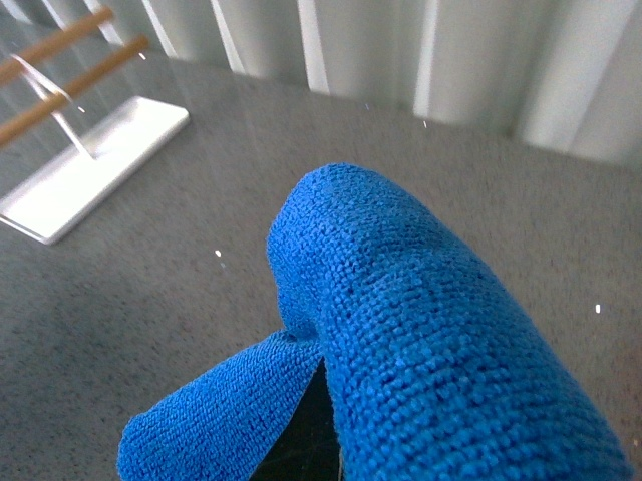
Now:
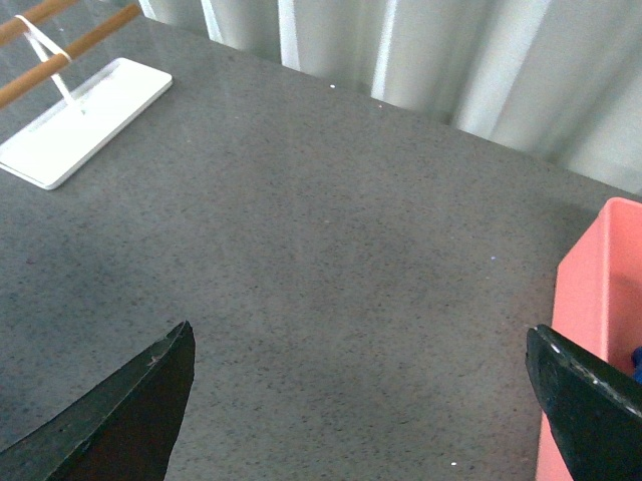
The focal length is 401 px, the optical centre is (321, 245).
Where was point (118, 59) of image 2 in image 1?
[134, 99]
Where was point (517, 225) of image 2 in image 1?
[626, 262]
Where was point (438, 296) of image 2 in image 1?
hidden
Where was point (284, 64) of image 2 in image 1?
[311, 88]
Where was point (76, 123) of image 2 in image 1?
[85, 169]
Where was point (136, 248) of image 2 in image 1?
[136, 309]
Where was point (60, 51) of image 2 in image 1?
[58, 90]
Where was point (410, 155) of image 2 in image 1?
[468, 179]
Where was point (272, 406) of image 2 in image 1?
out of view
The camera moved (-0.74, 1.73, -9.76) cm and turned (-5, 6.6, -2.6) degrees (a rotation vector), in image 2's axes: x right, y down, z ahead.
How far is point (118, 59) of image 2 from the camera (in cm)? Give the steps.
In image 1: (134, 99)
Lens distortion: small
Corrected for the turn = (134, 99) rotated by (5, -6.6, 2.6) degrees = (74, 36)
Shift in x = 74 - 118 = -44 px
Pixels from centre = 74 - 321 = -247 px
Depth = (focal length * move right - pixels from centre * move ahead) / shift = (401 * (-0.74) - (-247) * (-9.76)) / (-44) = (-296.74 - 2410.72) / (-44) = -2707.46 / (-44) = 61.5 cm
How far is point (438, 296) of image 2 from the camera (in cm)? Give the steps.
In image 1: hidden, so can't triangulate
Estimated depth: about 42.0 cm
